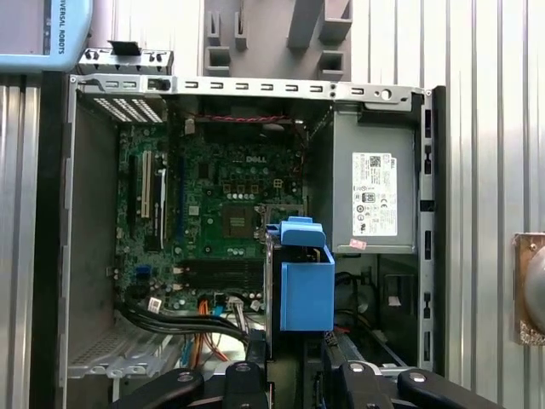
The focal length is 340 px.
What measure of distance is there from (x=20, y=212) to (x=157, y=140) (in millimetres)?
209

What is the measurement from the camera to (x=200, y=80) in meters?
0.295

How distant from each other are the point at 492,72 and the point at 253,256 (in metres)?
0.439

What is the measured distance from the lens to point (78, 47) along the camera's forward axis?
1.394 feet

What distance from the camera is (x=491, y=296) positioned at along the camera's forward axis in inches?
18.92

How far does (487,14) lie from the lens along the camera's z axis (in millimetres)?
493

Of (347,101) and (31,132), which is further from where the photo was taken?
(31,132)

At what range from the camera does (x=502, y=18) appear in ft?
1.622

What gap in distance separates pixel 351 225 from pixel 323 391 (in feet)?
0.653

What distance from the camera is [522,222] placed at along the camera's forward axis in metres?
0.484

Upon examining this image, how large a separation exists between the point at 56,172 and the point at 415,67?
1.548ft

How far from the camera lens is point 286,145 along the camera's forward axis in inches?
17.72

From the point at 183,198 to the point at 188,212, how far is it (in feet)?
0.063

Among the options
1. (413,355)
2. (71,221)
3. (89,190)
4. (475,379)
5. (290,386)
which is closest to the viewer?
(290,386)

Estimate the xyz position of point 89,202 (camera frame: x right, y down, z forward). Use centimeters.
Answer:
(-19.8, -0.6, 36.2)

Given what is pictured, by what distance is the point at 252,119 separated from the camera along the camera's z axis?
0.998ft

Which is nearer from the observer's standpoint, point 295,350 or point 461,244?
point 295,350

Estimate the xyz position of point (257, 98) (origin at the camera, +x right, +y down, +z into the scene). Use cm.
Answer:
(-1.3, -9.8, 29.9)

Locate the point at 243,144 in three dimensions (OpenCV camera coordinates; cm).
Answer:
(-3.8, -8.4, 44.5)

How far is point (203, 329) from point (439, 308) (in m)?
0.243

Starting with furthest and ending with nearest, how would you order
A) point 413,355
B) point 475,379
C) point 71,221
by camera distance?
point 475,379, point 413,355, point 71,221

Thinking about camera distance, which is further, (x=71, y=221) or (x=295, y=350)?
(x=71, y=221)

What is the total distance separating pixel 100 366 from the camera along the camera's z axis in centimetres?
29.8
